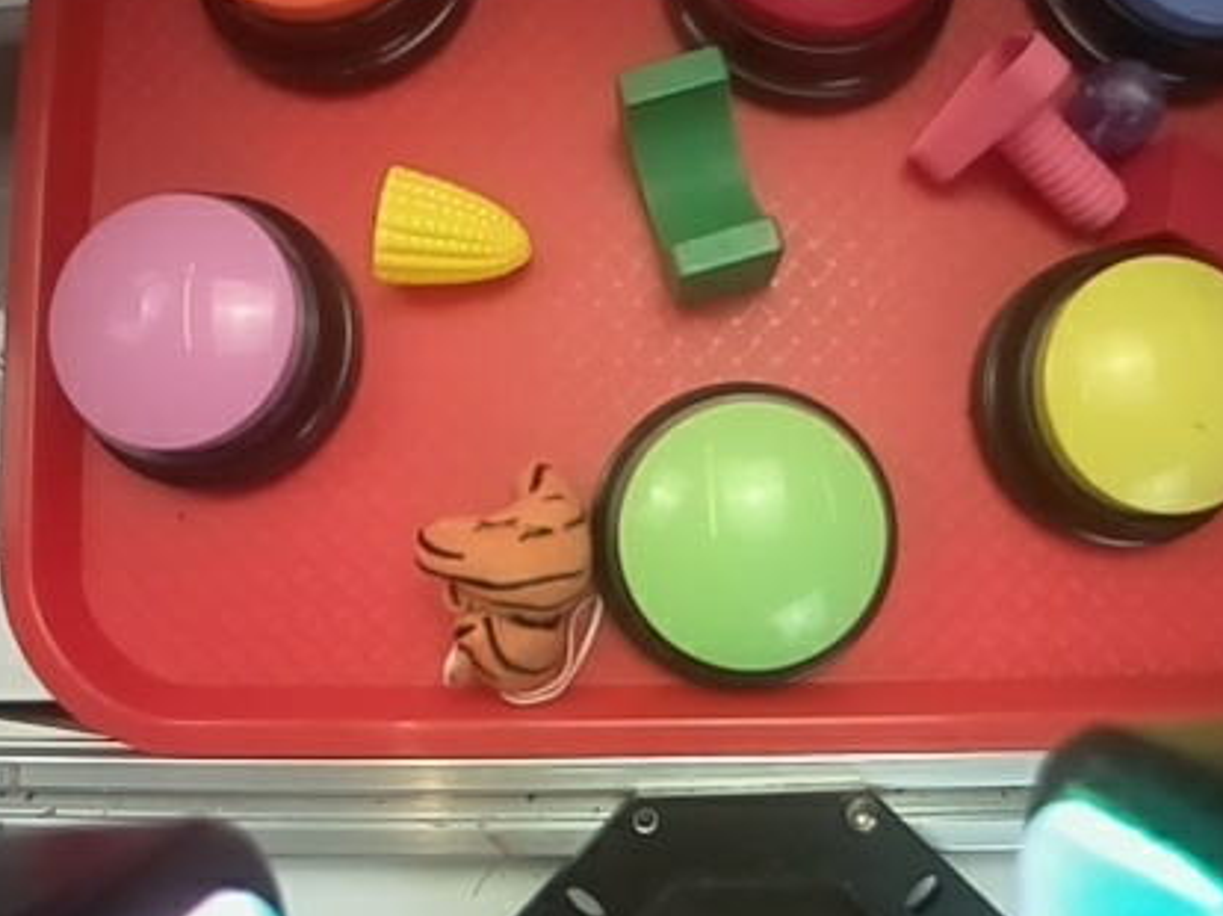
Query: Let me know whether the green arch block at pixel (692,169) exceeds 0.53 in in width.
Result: yes
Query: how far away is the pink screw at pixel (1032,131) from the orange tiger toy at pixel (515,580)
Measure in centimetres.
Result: roughly 18.8 cm
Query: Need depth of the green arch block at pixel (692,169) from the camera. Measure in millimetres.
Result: roughly 278 mm
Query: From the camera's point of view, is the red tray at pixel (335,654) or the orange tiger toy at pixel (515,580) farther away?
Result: the red tray
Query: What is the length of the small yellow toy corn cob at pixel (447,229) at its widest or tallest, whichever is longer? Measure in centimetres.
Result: roughly 4.0 cm
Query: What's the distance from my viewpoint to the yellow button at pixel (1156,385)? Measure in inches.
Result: roughly 10.3 in
